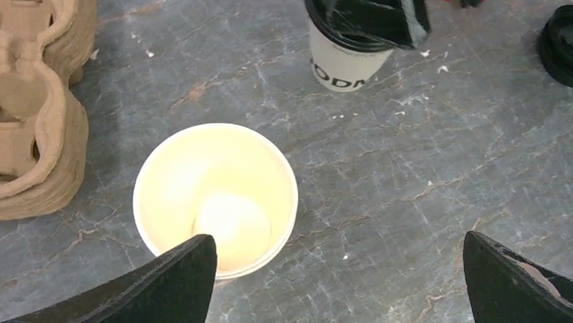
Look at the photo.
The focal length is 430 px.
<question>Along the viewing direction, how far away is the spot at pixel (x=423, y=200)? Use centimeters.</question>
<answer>38.0 centimeters</answer>
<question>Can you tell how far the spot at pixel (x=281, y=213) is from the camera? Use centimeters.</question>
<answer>26.9 centimeters</answer>
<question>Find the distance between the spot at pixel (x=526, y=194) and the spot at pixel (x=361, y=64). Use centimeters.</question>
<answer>20.8 centimeters</answer>
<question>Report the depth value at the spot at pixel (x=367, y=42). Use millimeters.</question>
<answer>305 millimeters</answer>
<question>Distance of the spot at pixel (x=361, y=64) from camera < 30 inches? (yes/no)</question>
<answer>yes</answer>
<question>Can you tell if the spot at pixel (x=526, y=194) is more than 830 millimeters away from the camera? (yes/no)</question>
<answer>no</answer>
